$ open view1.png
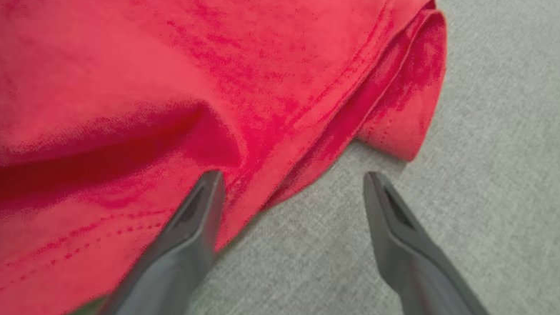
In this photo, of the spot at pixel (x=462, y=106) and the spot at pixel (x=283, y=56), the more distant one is the spot at pixel (x=462, y=106).
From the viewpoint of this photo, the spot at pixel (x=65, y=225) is 3.8 inches away.
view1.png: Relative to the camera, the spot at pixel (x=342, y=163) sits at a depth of 5.1 inches.
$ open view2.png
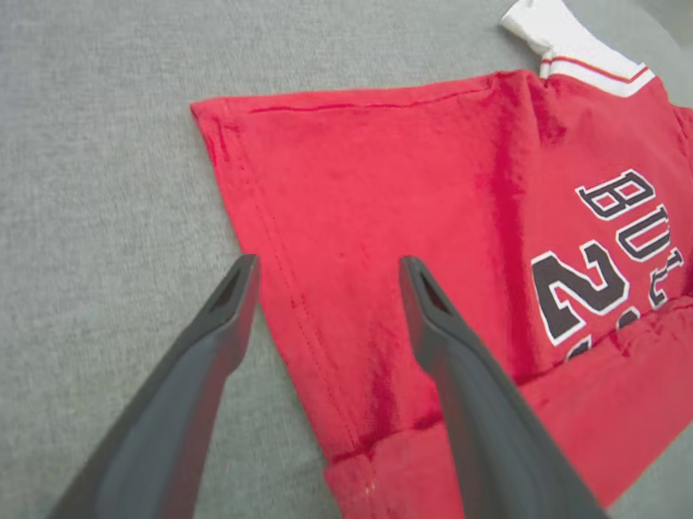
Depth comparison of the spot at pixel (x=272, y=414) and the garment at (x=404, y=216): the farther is the garment at (x=404, y=216).
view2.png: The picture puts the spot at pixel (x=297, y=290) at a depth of 5.9 inches.
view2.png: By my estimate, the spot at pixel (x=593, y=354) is 7.7 inches from the camera.
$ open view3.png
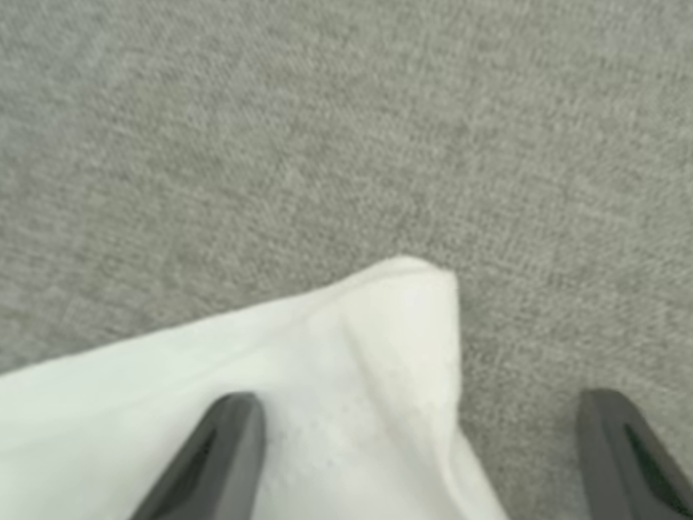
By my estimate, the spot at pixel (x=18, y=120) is 5.0 inches from the camera.
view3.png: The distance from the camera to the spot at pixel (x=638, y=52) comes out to 5.3 inches.
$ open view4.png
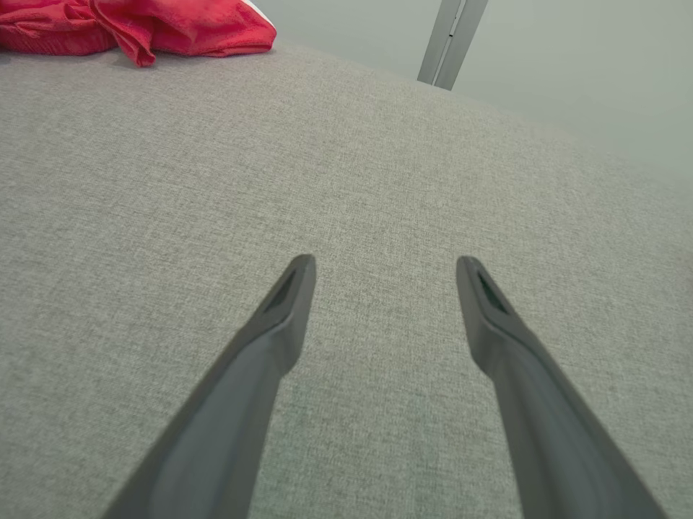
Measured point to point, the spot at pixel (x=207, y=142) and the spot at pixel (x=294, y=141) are 2.1 inches apart.
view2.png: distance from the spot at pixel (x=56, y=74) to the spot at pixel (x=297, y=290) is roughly 5.8 inches
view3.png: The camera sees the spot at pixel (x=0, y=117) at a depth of 5.0 inches.
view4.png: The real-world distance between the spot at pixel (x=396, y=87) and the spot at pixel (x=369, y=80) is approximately 1.1 inches.
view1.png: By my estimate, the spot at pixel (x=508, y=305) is 4.5 inches from the camera.
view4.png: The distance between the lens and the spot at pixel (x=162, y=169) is 8.0 inches.
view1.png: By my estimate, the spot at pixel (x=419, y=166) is 5.4 inches from the camera.
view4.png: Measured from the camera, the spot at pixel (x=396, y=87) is 13.6 inches away.
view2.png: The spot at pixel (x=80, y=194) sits 5.2 inches from the camera.
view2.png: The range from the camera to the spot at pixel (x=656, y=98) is 12.1 inches.
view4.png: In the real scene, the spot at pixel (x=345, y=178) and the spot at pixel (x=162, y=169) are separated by 4.1 inches, point to point.
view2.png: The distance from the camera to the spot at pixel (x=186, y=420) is 2.4 inches.
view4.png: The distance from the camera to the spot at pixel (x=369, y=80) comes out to 13.5 inches.
